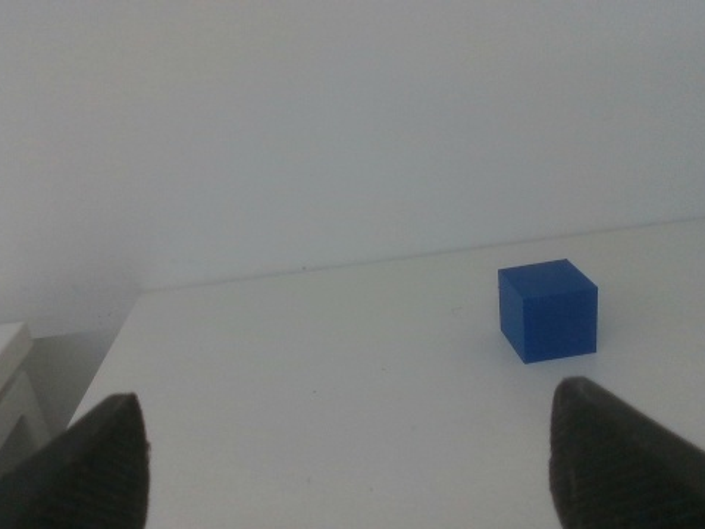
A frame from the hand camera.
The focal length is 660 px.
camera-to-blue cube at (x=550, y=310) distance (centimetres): 43
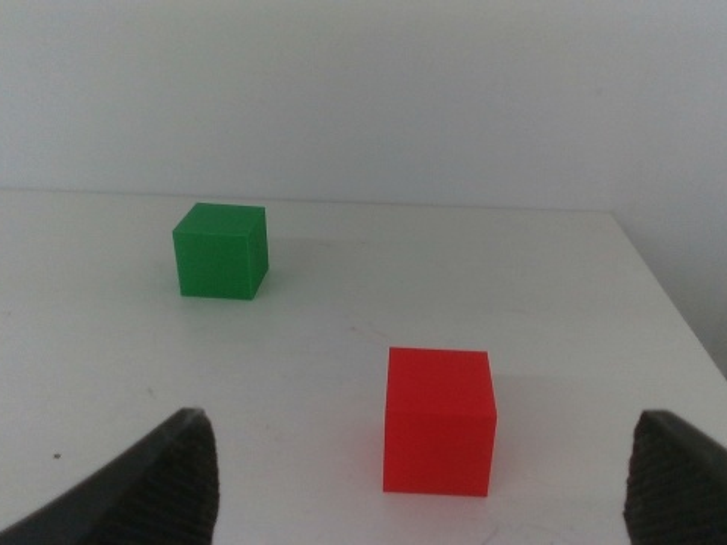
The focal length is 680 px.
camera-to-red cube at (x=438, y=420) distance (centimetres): 31
